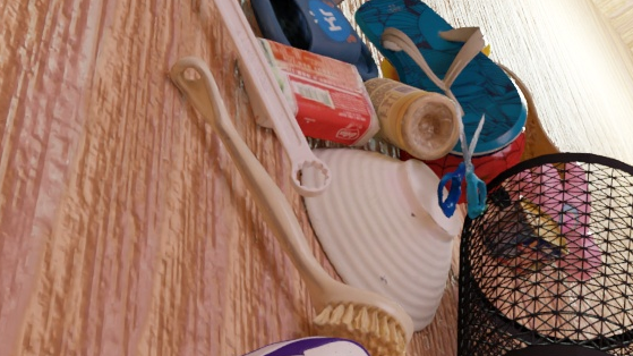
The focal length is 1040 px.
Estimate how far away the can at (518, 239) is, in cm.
115.0
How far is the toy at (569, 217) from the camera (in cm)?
128.9
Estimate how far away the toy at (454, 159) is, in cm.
106.3
